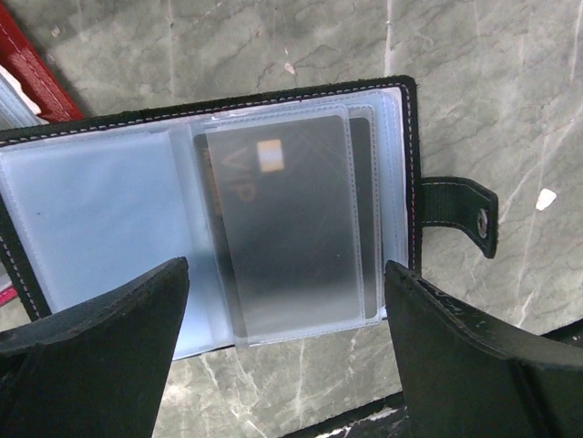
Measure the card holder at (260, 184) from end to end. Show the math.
Actual size ≈ 15.4 cm
Edge pixels: (1, 256), (416, 198)
Apparent size = √((416 − 1)² + (256 − 198)²) = 419 px
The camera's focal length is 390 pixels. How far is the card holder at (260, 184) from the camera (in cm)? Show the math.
Distance = focal length × actual size ÷ apparent size = 390 × 15.4 ÷ 419 = 14.3 cm
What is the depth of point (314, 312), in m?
0.17
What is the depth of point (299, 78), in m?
0.14
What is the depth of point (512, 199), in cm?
17.2
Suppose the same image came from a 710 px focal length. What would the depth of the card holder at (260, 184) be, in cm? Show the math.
Distance = focal length × actual size ÷ apparent size = 710 × 15.4 ÷ 419 = 26.1 cm
